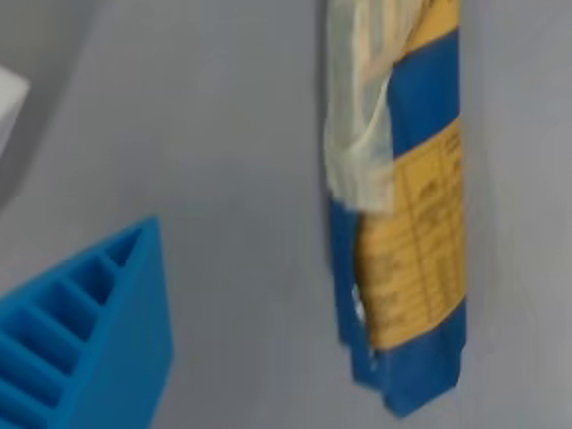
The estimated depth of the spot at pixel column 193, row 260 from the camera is 33.6 cm.
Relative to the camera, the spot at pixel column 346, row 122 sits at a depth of 28.1 cm.
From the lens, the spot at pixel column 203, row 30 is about 31.0 cm away.
